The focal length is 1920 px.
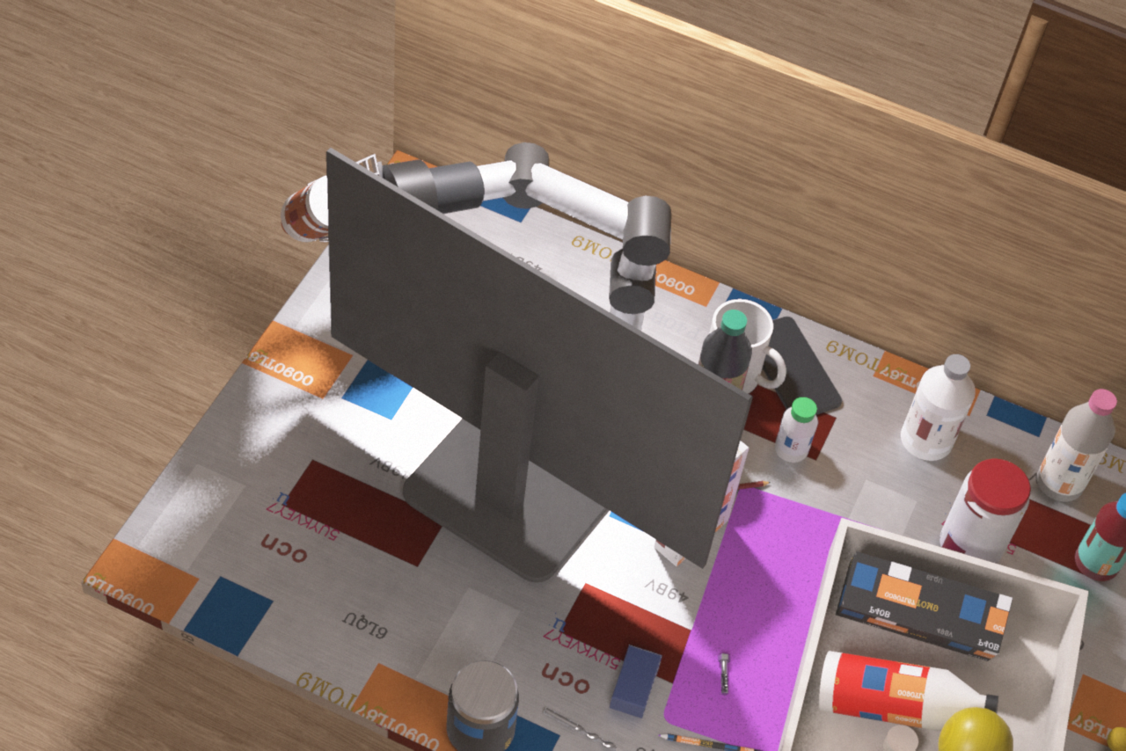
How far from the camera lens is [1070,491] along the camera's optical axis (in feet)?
7.91

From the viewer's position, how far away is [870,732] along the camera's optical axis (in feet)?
7.27

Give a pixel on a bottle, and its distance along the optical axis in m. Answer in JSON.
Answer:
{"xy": [895, 691], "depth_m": 2.156}

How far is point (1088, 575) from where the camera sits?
2365 millimetres

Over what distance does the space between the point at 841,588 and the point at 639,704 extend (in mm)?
309

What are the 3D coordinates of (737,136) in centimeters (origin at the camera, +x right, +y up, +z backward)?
(21.7, 29.7, -239.1)

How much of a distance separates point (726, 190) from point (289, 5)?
1943 millimetres

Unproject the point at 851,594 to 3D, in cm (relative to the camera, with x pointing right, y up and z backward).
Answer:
(33.6, -25.5, -224.3)

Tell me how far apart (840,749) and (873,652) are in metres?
0.14

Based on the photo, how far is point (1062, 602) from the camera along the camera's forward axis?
2285 mm

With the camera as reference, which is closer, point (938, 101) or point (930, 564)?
point (930, 564)

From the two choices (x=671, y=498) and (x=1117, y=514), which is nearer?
(x=671, y=498)

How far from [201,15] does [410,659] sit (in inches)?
89.06

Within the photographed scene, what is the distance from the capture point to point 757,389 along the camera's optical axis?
2.50 meters

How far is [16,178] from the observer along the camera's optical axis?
149.78 inches

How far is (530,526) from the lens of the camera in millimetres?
2335

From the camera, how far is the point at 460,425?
7.920ft

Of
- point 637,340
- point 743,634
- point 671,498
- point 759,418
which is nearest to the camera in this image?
point 637,340

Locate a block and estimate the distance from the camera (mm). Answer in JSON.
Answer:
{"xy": [635, 681], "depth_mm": 2202}
